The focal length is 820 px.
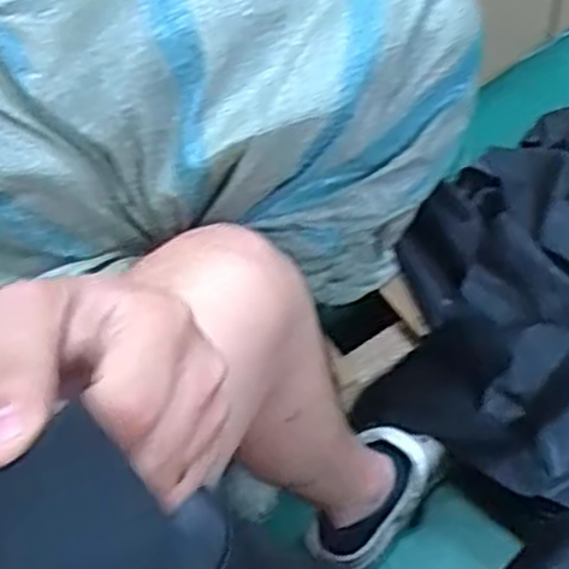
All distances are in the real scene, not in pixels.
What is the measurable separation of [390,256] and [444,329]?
0.11m

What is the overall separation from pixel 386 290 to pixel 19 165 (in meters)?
0.53

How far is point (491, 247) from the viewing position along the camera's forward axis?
96.2 cm

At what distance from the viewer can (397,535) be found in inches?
36.80

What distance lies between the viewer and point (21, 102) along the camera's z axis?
0.57m

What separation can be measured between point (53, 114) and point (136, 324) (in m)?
0.34

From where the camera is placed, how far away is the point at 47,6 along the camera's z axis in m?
0.59

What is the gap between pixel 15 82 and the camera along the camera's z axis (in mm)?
568

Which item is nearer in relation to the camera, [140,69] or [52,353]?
[52,353]

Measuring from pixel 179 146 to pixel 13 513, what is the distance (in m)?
0.35

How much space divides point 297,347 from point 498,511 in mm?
438

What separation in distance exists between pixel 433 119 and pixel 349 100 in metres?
0.12

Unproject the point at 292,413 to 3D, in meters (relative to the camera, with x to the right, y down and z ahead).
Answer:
(0.008, 0.097, 0.637)

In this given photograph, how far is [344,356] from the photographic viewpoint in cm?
98.0

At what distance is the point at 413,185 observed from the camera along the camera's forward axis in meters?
0.70

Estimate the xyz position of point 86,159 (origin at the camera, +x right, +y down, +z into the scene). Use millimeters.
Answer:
(-134, -86, 568)

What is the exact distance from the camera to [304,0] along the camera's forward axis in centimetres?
57.1

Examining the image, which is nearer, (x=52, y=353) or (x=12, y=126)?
(x=52, y=353)

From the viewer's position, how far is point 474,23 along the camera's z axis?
1.914 ft

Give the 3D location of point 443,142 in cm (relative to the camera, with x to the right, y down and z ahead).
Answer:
(13.2, -11.9, 67.1)

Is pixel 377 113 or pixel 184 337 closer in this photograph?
pixel 184 337
